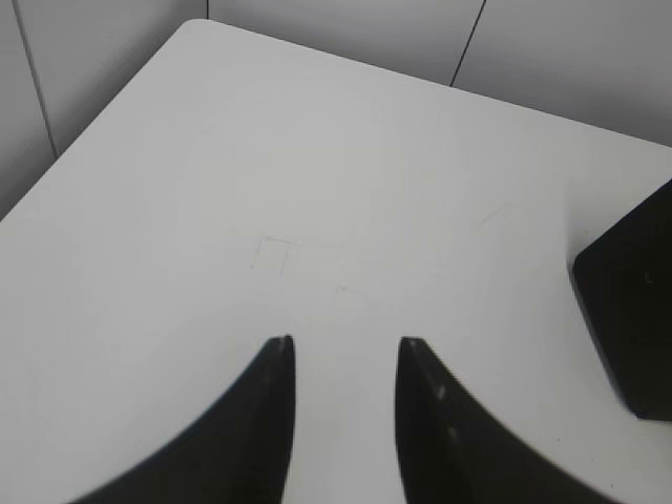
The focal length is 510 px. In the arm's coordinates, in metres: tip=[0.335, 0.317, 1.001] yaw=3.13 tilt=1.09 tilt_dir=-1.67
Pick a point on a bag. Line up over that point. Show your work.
Bag: at (630, 306)
Where the gripper would land: below the image
Offset right in the image ~ 0.278 m
Offset up in the image ~ 0.191 m
Image right, in the arm's axes = (cos(yaw), sin(yaw)) = (cos(3.13), sin(3.13)) = (-1.000, 0.012)
Image up, in the arm's axes = (-sin(yaw), cos(yaw)) = (-0.012, -1.000)
Move = offset right * image right + offset up * image up = 0.278 * (-1.000, 0.012) + 0.191 * (-0.012, -1.000) = (-0.280, -0.188) m
Target = tip + move = (0.335, 0.317) + (-0.280, -0.188) = (0.055, 0.129) m
Distance to move = sqrt((-0.280)**2 + (-0.188)**2) = 0.337 m
Lined up to begin with (within 0.02 m)? 0.337 >= 0.02, so no
